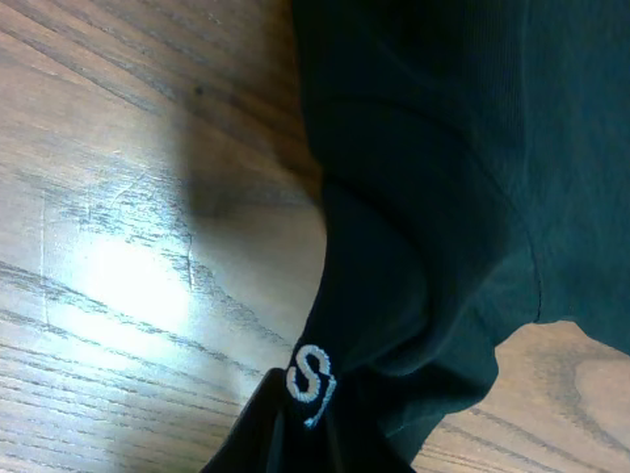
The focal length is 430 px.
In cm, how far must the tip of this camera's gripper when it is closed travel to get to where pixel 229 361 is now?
8.5

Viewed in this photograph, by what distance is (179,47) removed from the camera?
5.48 inches

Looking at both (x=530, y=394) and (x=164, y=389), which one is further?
(x=530, y=394)

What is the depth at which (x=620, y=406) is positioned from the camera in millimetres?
227

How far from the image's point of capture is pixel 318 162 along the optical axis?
0.159 meters

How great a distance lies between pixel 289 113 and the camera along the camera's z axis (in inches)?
6.01

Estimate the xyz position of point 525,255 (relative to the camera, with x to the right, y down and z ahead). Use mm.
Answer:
(91, 8, 188)

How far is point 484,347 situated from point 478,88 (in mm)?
112

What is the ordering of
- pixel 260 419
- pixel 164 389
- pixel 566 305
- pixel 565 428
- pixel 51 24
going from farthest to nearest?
pixel 565 428
pixel 566 305
pixel 164 389
pixel 51 24
pixel 260 419

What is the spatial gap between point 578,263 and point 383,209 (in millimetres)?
102

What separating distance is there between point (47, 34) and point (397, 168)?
0.126 metres

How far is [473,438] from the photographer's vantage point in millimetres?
212

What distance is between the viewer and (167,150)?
0.481ft

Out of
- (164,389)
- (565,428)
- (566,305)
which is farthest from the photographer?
(565,428)

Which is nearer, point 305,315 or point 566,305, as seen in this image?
point 305,315

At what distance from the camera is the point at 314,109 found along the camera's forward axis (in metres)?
0.154

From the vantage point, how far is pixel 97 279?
0.502 ft

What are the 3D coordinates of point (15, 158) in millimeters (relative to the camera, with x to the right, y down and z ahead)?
(-100, -26, 137)

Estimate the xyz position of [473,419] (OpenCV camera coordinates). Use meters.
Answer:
(0.076, 0.089, 0.208)

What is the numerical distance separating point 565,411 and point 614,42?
0.566 ft

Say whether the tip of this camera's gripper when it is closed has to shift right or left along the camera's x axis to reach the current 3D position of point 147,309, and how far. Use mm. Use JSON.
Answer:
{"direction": "left", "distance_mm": 59}

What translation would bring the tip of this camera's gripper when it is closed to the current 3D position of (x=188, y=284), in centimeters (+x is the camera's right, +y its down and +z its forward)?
(-4.3, -1.6, 6.6)

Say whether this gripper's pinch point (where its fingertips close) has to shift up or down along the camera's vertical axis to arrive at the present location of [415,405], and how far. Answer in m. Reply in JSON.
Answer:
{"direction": "down", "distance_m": 0.040}

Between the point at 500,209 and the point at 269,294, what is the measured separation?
10.2 centimetres

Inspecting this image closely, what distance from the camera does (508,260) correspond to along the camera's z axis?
0.611 ft

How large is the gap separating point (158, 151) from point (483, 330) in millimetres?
157

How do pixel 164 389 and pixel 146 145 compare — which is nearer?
pixel 146 145
